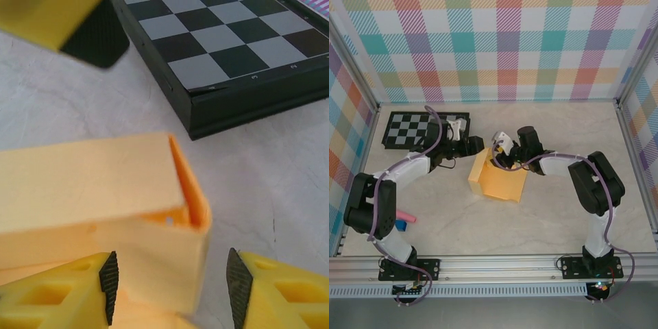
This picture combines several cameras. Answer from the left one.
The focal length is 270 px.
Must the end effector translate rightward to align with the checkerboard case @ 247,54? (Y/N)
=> Y
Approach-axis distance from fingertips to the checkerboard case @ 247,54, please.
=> 193 millimeters
